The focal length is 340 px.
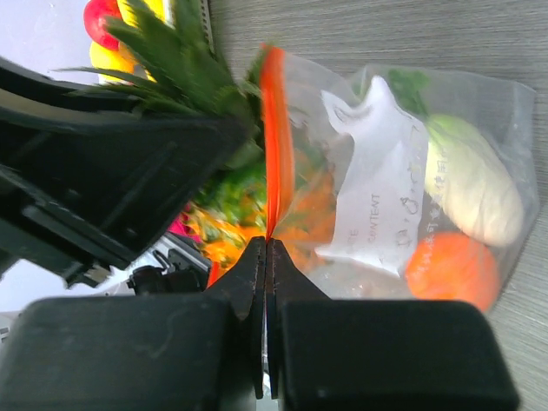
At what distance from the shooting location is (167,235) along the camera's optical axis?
694 mm

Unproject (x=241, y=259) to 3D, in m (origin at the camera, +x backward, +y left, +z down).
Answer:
(-0.113, 0.011, 0.018)

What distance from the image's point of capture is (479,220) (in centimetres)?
28.8

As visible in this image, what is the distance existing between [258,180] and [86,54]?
0.692 metres

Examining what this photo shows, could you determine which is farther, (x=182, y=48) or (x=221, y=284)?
(x=182, y=48)

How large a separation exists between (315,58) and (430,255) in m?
0.270

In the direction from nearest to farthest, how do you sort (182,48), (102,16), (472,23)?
1. (182,48)
2. (472,23)
3. (102,16)

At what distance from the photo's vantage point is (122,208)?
0.470ft

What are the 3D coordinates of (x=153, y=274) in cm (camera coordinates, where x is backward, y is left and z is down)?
(-57.5, 20.5, 11.6)

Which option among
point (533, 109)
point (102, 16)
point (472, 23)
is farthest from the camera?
point (102, 16)

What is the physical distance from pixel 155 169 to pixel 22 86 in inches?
2.54

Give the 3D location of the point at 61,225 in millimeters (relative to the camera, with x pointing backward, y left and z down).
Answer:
(-123, 78, 7)

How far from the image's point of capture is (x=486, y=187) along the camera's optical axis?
28.4 cm

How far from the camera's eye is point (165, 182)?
0.496 feet

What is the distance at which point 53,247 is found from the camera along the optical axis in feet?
0.421

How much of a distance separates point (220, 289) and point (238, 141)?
93mm

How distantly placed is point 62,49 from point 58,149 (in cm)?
68.6

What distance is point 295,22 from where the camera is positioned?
432 millimetres

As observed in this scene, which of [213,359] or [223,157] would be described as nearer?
[213,359]

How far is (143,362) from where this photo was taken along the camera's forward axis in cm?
3.1

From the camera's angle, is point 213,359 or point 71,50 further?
point 71,50

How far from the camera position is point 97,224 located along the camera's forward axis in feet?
0.444

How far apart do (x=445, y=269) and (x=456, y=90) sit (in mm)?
163
